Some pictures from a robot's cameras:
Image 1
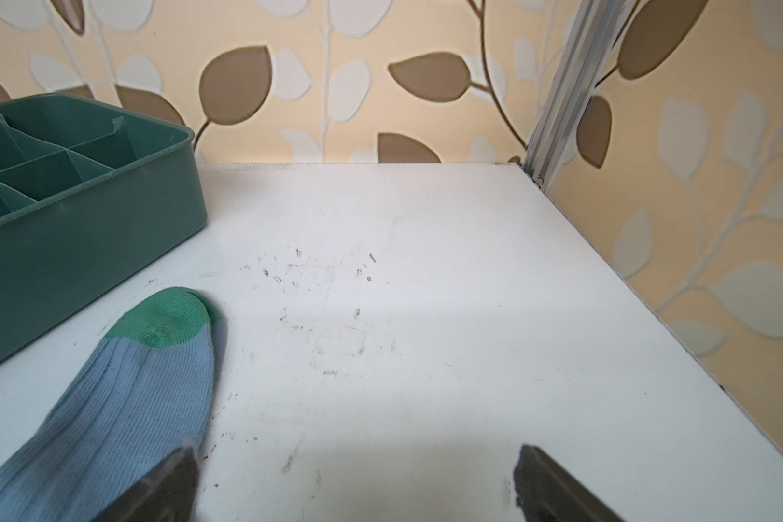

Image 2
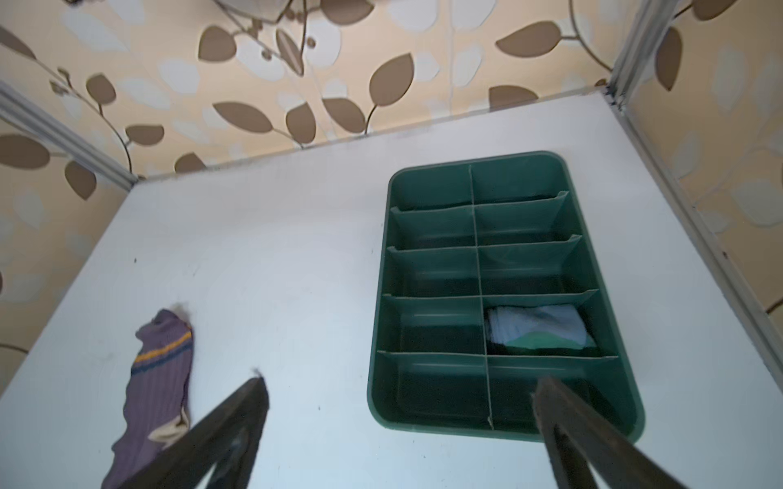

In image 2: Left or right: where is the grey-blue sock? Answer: right
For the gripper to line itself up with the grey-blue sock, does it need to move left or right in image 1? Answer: left
